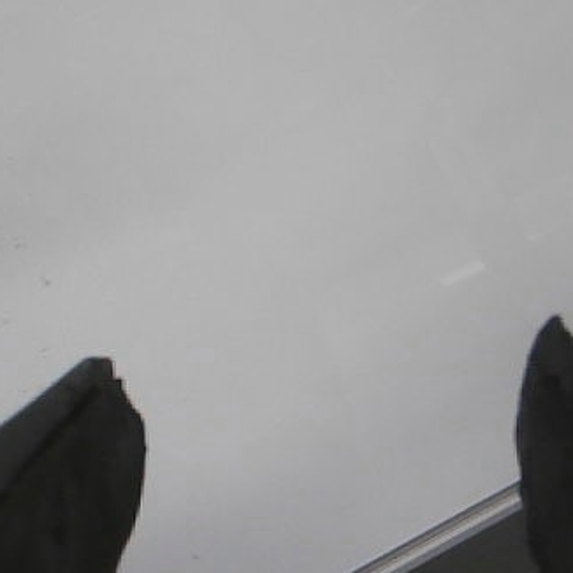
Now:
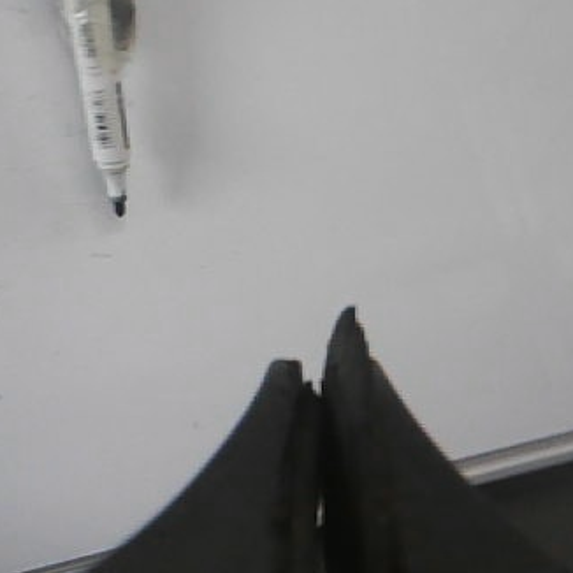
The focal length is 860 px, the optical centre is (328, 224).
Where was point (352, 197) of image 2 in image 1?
[296, 309]
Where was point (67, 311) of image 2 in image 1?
hidden
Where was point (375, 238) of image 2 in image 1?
[328, 340]
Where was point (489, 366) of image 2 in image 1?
[472, 424]
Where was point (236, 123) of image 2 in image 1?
[159, 274]
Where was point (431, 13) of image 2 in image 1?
[330, 117]
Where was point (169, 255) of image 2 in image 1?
hidden
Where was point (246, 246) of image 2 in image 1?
[202, 383]
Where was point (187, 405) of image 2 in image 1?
[182, 542]
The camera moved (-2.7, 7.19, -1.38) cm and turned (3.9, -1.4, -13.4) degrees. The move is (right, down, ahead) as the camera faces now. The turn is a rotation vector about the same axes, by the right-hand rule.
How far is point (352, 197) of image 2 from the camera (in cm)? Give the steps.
Match in image 1: (296, 309)
Lens distortion: small
Corrected for the turn = (296, 309) rotated by (-3.9, 1.4, 13.4) degrees = (291, 361)
Shift in y = 361 - 197 = 164 px
Pixels from centre = 361 - 224 = 137 px
Depth = (focal length * move down - pixels from centre * move ahead) / shift = (860 * 7.19 - 137 * (-1.38)) / 164 = (6183.4 - (-189.06)) / 164 = 6372.46 / 164 = 38.9 cm
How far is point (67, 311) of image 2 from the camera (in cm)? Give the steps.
Match in image 1: hidden, so can't triangulate
Depth ≈ 38.7 cm
